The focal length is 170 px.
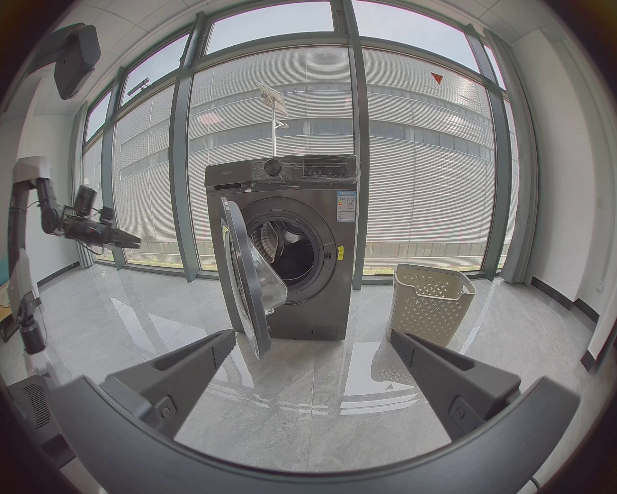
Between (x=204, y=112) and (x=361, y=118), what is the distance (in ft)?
4.157

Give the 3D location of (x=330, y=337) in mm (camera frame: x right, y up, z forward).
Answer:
(103, -439, 750)

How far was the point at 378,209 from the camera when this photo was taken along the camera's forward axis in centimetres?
114.7

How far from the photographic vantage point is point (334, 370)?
0.602 metres

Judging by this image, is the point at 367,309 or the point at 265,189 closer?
the point at 265,189

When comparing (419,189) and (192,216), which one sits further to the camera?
(192,216)

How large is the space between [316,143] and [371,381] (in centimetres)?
140.4

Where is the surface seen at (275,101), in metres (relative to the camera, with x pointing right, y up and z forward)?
(-0.238, 1.017, 0.928)

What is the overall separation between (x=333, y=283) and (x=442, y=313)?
0.499 meters

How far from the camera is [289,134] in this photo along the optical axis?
3.504 ft

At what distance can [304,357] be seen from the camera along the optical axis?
677 millimetres

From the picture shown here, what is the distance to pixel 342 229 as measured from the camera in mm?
592

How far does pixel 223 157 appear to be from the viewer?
3.735ft

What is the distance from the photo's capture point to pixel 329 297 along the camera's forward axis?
68.0cm

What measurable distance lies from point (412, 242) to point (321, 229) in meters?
0.997

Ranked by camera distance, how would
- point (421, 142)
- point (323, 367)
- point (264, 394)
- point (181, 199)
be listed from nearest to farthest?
point (264, 394) → point (323, 367) → point (421, 142) → point (181, 199)

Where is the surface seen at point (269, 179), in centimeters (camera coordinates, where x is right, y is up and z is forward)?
(-13.8, 23.3, 54.7)

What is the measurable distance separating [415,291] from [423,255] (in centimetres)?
84.8

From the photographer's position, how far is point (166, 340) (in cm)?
66.5

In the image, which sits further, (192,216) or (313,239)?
(192,216)

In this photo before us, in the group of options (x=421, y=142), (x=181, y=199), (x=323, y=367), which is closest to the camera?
(x=323, y=367)

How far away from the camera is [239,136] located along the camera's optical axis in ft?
3.561

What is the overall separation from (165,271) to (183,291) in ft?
1.899
